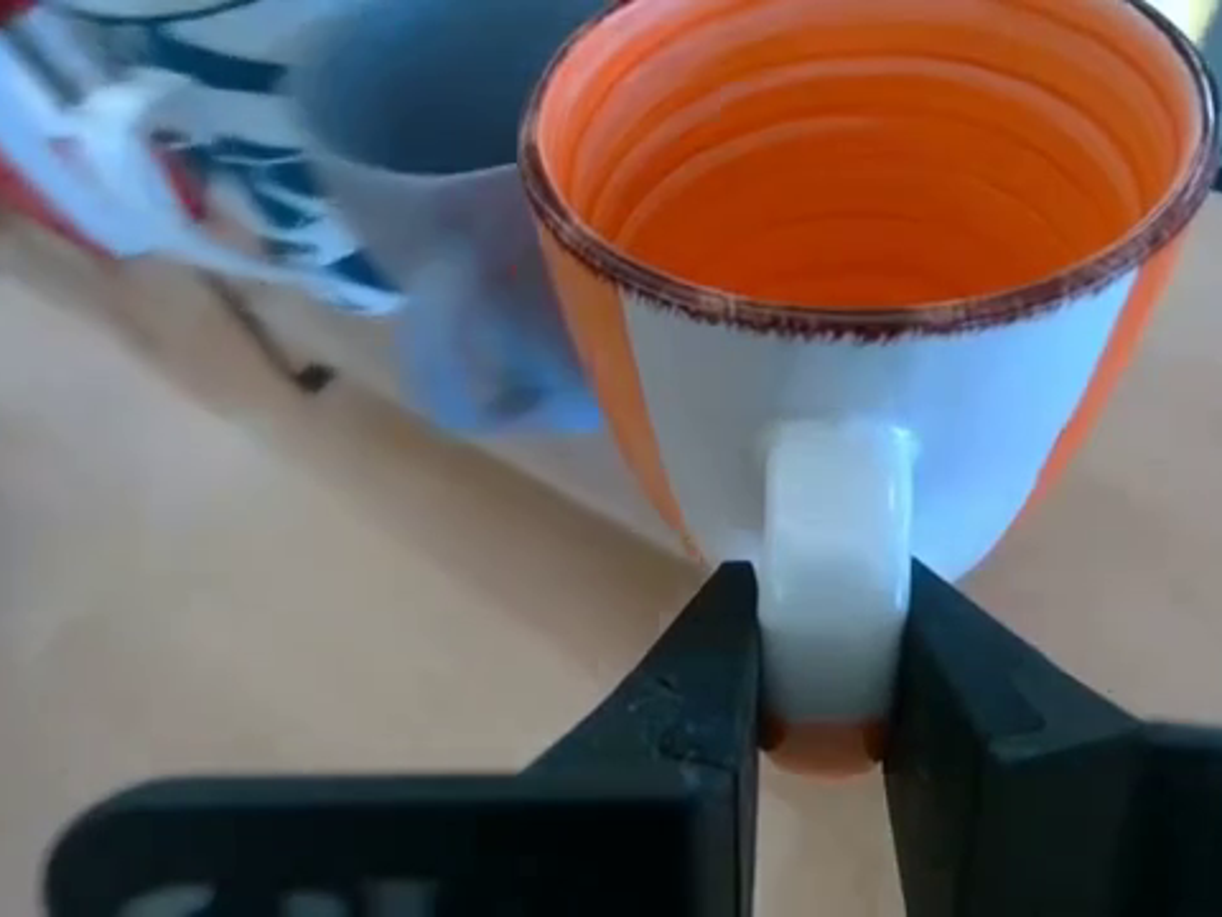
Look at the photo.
Please estimate the real-world length of the white handle at pixel (836, 559), taking its longest visible dimension.
[a] 0.06 m
[b] 0.12 m
[c] 0.03 m
[d] 0.02 m
[c] 0.03 m
0.034 m: is the white handle at pixel (836, 559) wider than that?
[a] Yes
[b] No
[b] No
how far apart the orange mug at pixel (869, 189) and the white handle at pixel (836, 559)
[a] 0.04 m
[b] 0.28 m
[c] 0.08 m
[d] 0.15 m
[c] 0.08 m
Distance from camera: which is greater, the orange mug or the white handle at pixel (836, 559)?
[a] the orange mug
[b] the white handle
[a] the orange mug
